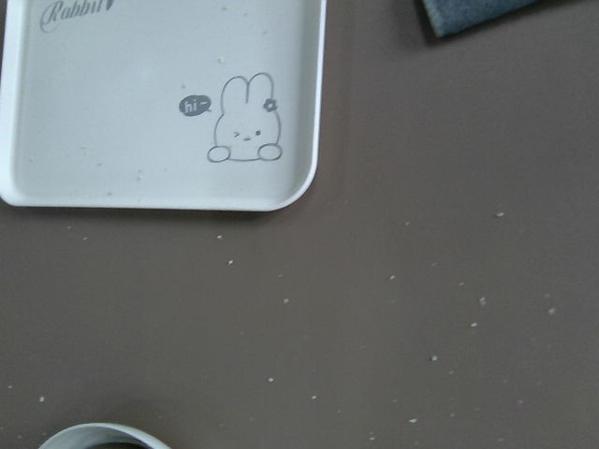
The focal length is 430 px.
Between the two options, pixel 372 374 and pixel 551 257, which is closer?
pixel 551 257

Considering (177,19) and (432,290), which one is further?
(177,19)

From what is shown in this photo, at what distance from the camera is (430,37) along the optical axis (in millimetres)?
271

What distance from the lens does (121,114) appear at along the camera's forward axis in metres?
0.356

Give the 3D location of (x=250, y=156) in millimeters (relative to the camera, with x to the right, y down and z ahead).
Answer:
(-36, -48, 312)

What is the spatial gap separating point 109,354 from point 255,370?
13.0 cm

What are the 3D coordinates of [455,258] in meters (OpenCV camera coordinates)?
(0.093, 0.021, 0.261)

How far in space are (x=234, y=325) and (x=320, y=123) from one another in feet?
0.509

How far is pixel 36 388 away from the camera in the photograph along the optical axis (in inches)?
14.83

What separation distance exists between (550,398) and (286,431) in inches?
6.44

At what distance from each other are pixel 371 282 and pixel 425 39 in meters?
0.158

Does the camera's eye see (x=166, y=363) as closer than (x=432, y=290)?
No

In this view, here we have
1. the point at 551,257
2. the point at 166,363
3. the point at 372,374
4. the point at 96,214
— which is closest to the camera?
the point at 551,257

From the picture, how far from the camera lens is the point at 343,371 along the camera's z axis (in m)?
0.281

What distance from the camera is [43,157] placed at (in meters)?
0.385

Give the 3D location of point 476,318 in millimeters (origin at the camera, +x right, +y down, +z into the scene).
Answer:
(104, 56, 255)

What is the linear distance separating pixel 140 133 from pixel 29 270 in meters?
0.167

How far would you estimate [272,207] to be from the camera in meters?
0.293

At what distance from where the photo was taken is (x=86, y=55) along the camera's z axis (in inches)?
14.71

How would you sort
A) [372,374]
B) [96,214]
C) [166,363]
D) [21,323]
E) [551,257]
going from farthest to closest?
[21,323]
[96,214]
[166,363]
[372,374]
[551,257]

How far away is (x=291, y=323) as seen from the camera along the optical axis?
0.971 ft

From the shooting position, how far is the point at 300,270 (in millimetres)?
295

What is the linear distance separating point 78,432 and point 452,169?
1.085 ft
